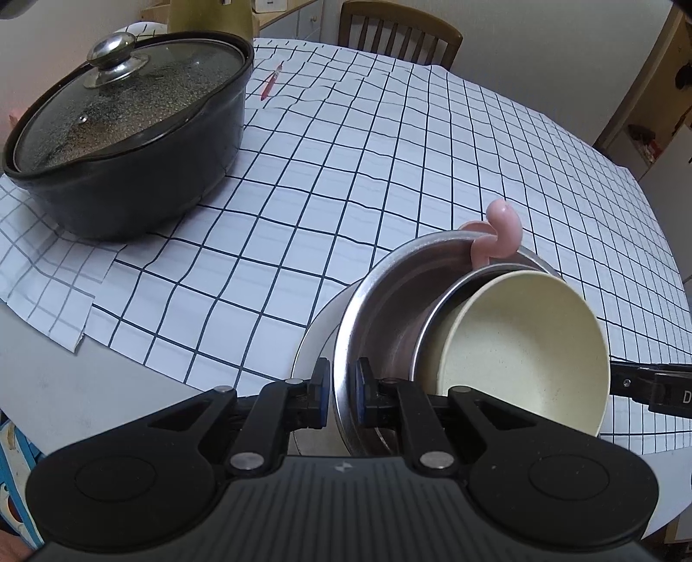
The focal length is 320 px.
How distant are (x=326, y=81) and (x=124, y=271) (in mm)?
412

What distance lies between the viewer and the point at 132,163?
0.170 m

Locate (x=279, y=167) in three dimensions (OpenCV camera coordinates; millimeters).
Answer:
(-68, -131, 330)

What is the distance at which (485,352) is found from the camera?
0.161m

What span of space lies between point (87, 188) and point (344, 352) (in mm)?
209

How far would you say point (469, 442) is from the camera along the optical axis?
0.071 metres

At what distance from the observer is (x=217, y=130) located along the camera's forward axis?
22.3 cm

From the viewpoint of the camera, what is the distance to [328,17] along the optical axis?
0.897 m

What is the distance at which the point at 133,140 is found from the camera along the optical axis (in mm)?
158

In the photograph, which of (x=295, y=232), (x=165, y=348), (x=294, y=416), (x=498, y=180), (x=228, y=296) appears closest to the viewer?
(x=294, y=416)

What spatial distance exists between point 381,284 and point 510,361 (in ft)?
0.286

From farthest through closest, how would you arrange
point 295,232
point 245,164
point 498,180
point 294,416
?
1. point 498,180
2. point 245,164
3. point 295,232
4. point 294,416

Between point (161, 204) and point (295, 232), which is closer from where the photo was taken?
point (161, 204)

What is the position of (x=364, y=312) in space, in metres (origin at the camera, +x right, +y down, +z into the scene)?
(0.011, 0.011, 0.154)

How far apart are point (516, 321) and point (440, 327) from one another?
0.203ft

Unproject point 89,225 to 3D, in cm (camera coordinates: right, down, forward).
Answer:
(-21.2, -5.3, 20.7)

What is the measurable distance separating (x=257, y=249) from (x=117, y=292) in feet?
0.435

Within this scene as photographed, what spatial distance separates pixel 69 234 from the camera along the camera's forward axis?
24.4 centimetres

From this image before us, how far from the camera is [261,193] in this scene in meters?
0.308

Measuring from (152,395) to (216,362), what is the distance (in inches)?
2.30

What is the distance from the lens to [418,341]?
131 mm

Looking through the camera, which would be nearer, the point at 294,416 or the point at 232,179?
the point at 294,416
